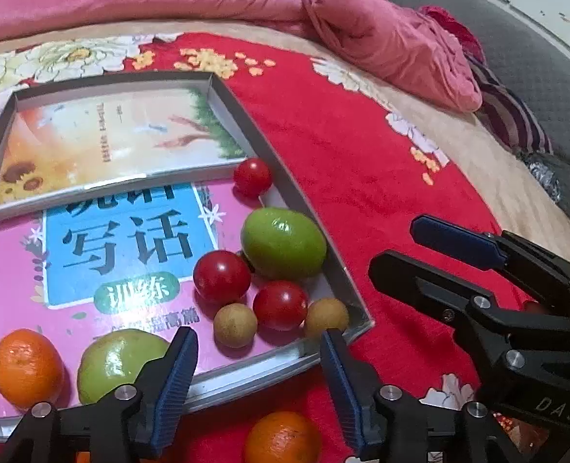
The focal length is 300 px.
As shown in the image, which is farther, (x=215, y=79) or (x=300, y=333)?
(x=215, y=79)

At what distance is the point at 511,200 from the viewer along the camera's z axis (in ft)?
1.50

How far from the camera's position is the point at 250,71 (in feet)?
1.16

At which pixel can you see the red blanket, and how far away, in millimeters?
(366, 157), 316 millimeters

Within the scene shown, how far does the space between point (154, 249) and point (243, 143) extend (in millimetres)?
126

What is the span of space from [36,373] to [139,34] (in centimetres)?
54.0

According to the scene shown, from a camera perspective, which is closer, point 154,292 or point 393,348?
point 154,292

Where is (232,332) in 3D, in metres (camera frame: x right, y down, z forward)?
(-0.026, 0.050, 0.143)

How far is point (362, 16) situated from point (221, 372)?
0.65m

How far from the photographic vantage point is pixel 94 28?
1.270 feet

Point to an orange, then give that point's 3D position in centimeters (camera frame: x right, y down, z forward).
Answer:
(282,449), at (0.1, 10.1, 11.3)

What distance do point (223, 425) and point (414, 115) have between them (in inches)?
22.89

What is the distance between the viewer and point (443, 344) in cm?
20.2

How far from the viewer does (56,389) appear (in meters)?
0.09

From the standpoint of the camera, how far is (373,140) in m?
0.34

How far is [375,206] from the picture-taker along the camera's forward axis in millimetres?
283

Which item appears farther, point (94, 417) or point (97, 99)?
point (97, 99)

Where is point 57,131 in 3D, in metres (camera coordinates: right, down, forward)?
(-0.192, -0.091, 0.192)

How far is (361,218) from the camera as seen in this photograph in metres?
0.26
